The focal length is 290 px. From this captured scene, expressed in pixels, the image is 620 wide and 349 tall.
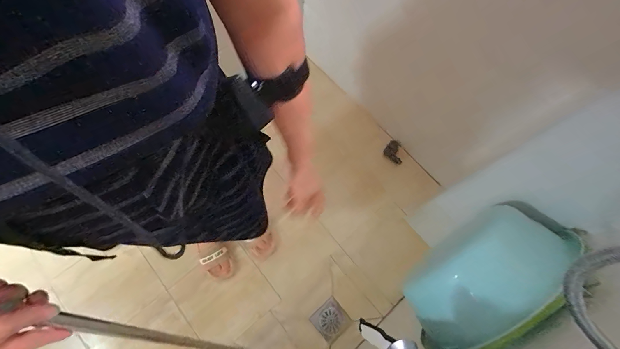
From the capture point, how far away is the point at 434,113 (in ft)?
3.637

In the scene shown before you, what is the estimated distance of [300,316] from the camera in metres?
1.069

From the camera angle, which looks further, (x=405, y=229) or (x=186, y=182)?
(x=405, y=229)

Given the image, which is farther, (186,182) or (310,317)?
(310,317)

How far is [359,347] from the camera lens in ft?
3.293

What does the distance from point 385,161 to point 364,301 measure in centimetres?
58.5

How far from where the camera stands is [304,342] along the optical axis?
103.8cm

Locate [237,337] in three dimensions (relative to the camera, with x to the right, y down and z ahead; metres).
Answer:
(-0.266, 0.597, 1.047)

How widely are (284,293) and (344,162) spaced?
588 mm

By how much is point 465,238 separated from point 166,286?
112.5 centimetres

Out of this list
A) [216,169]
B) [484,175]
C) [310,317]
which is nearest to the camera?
[216,169]

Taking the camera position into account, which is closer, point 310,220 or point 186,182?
point 186,182

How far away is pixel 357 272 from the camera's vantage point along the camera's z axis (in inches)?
44.59

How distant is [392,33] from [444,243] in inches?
30.72

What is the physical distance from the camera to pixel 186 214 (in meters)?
0.417

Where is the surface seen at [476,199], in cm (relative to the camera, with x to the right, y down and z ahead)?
(58.3, 8.7, 100.0)

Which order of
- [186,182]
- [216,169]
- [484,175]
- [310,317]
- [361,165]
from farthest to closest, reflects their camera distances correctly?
1. [361,165]
2. [310,317]
3. [484,175]
4. [216,169]
5. [186,182]

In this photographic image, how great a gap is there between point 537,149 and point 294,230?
84.0cm

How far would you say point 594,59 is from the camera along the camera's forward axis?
1.734ft

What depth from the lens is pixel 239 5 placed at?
295mm

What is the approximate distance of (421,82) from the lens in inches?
43.32

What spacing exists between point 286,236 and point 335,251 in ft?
0.680

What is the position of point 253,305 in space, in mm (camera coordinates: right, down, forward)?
(-218, 506, 1103)
